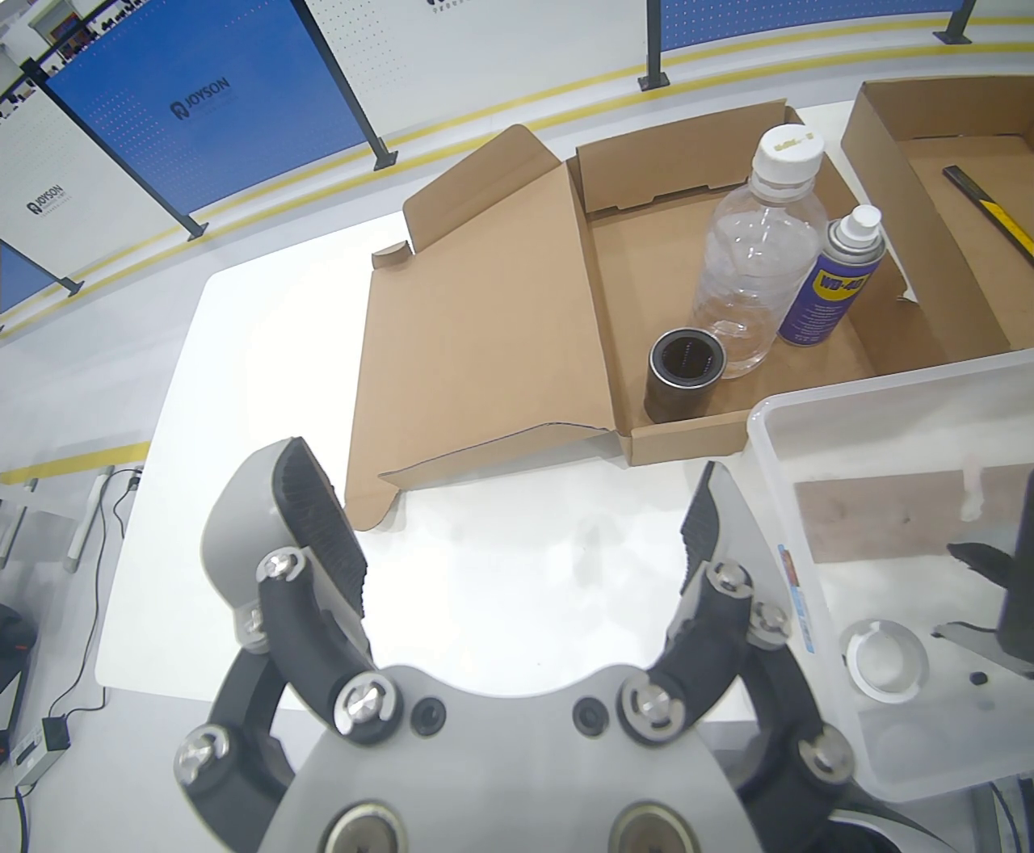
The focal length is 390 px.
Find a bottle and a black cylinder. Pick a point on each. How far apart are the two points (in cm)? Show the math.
Bottle: pixel (766, 232), depth ≈ 20.5 cm
Black cylinder: pixel (687, 359), depth ≈ 28.4 cm
Difference across the image ≈ 5.5 cm
Depth difference = 28.4 − 20.5 = 7.9 cm
Total distance = √(difference across the image² + depth difference²) = √(5.5² + 7.9²) = 9.6 cm
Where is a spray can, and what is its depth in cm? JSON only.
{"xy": [856, 247], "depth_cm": 23.2}
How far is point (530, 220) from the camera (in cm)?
38.5
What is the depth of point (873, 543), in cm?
25.5
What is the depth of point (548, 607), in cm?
30.0
